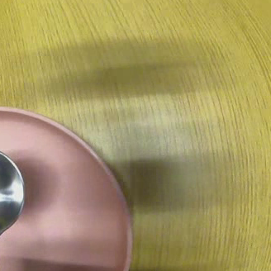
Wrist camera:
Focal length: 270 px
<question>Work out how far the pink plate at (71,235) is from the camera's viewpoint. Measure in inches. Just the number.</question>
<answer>6.7</answer>
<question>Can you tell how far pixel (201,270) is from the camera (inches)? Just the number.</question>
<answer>7.1</answer>
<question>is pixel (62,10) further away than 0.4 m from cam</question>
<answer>No.</answer>
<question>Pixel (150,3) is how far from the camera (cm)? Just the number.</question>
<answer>22.0</answer>
